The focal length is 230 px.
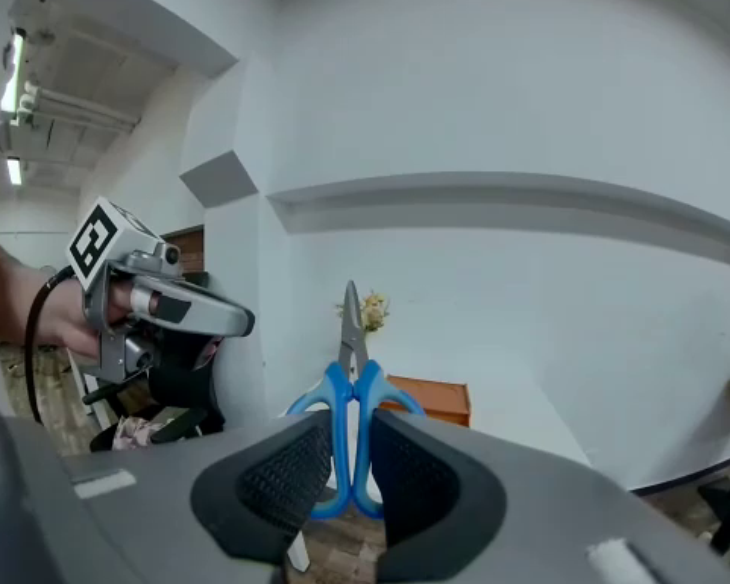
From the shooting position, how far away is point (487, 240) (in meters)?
0.78

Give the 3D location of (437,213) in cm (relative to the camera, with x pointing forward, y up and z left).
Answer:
(83.0, 30.0, -27.6)

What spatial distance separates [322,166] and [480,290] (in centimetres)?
74.8

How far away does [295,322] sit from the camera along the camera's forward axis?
3.556 feet

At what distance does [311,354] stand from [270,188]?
2.534ft

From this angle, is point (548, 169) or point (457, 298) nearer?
point (548, 169)

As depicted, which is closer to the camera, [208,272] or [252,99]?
[252,99]

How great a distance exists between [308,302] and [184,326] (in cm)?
91.2

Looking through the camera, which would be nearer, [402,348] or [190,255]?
[402,348]

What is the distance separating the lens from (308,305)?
41.33 inches

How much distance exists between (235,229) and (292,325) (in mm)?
522

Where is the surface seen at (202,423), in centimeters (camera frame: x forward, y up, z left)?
(84.2, -61.8, 76.3)

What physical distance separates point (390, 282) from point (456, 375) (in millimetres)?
454

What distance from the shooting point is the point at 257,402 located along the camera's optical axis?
967mm

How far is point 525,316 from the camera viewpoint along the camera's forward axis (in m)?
0.76

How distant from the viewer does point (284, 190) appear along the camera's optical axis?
2.810 ft

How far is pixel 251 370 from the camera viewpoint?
952 millimetres

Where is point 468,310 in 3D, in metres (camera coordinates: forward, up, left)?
(0.826, -0.067, -0.391)

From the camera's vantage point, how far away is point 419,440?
73 millimetres

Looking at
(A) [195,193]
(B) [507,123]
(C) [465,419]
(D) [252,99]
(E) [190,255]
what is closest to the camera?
(C) [465,419]

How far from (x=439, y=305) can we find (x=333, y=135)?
29.99 inches

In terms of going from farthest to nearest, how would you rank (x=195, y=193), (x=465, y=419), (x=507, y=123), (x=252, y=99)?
1. (x=195, y=193)
2. (x=252, y=99)
3. (x=507, y=123)
4. (x=465, y=419)

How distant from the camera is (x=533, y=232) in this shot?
722mm
